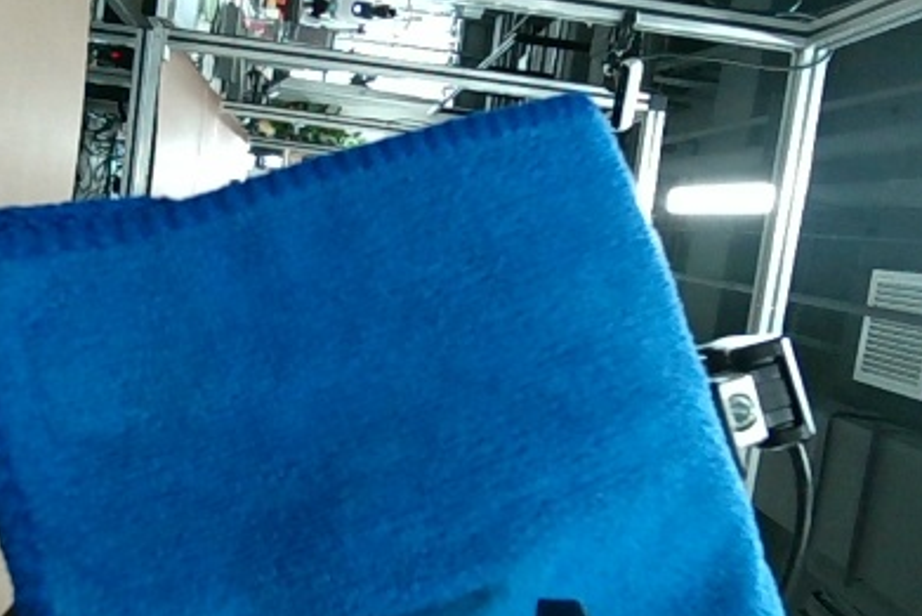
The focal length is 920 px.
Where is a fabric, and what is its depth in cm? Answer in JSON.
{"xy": [310, 418], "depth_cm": 16.5}
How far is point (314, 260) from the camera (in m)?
0.172
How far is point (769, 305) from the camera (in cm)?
141.8
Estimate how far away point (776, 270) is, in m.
1.416
